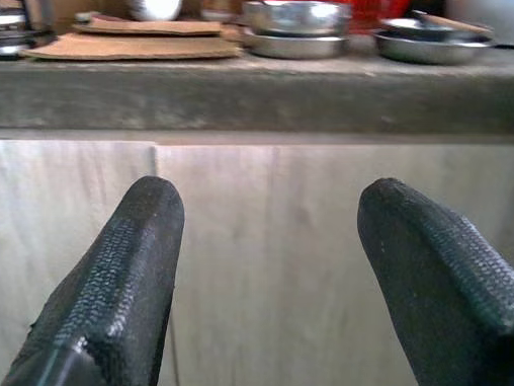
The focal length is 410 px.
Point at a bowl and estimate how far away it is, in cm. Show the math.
Pixel: (277, 18)
Endpoints: (245, 19), (349, 19)
Apparent size = 349 − 245 = 104 px
Actual size ≈ 13.7 cm
Distance = focal length × actual size ÷ apparent size = 410 × 13.7 ÷ 104 = 54.0 cm
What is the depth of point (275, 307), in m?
0.61
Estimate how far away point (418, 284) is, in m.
0.07
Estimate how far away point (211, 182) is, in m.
0.53
